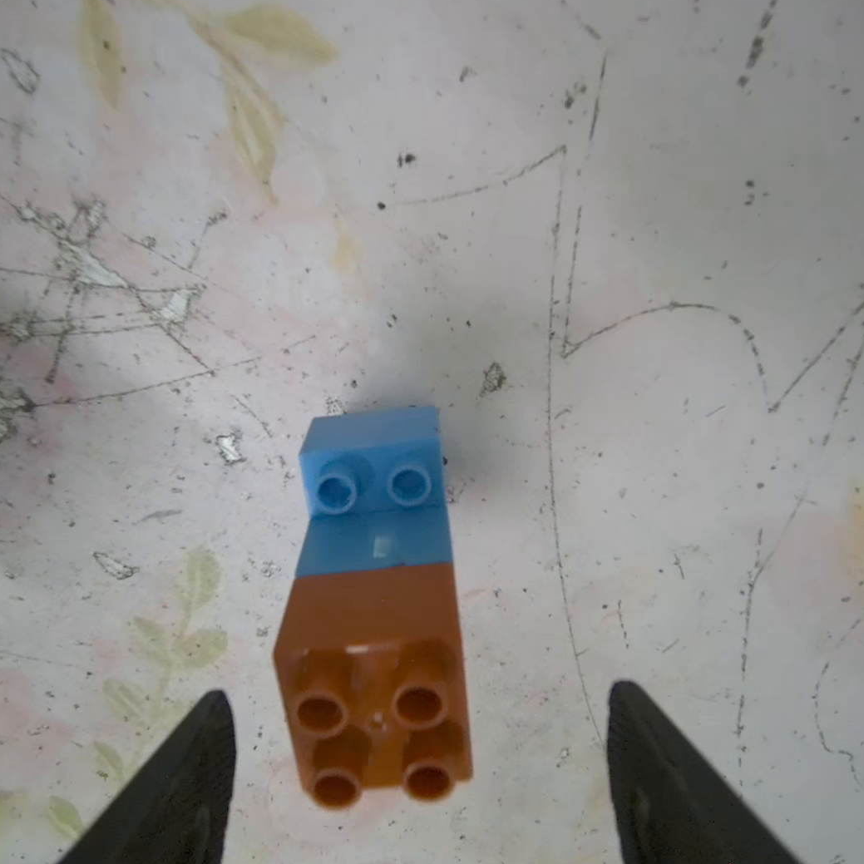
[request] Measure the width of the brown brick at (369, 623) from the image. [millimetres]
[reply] approx. 29 mm
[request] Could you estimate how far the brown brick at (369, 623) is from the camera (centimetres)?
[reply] approx. 9.6 cm
